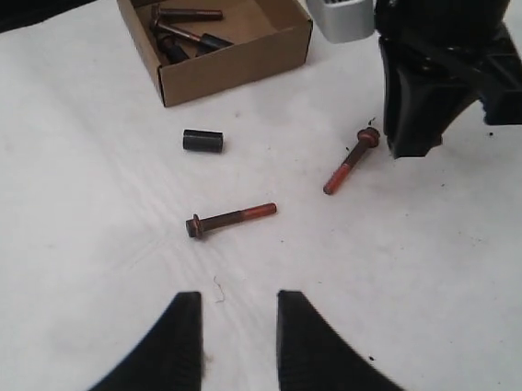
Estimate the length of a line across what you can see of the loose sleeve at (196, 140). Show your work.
True size ~ 3.5 cm
Edges: (182, 139), (222, 143)
Size in pixels = sqrt((222 - 182)**2 + (143 - 139)**2) = 40 px
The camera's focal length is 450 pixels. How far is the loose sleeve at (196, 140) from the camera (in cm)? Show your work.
Depth = focal length * true size / size in pixels = 450 * 3.5 / 40 = 39.4 cm
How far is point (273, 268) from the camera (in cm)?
34.4
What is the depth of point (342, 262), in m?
0.347
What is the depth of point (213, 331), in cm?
31.9
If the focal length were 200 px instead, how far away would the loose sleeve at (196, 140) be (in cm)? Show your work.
Depth = focal length * true size / size in pixels = 200 * 3.5 / 40 = 17.5 cm
